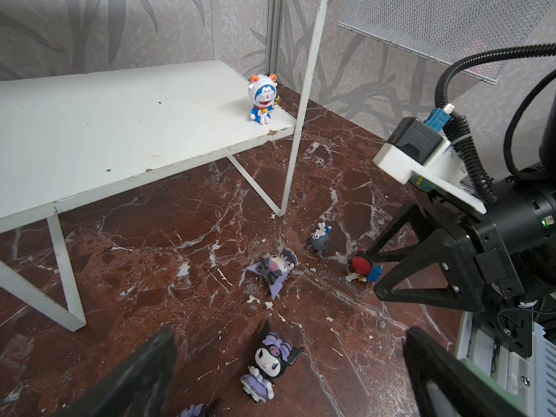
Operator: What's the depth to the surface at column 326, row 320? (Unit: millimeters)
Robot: 304 millimeters.
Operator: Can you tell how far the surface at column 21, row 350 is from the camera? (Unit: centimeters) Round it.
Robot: 26 centimeters.
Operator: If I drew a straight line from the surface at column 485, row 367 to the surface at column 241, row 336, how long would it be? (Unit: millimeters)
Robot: 314 millimeters.
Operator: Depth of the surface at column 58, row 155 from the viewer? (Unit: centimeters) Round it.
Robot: 21 centimeters.
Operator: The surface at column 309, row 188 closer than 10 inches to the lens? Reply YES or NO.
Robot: NO.
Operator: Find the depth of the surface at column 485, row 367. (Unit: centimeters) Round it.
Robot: 29 centimeters.
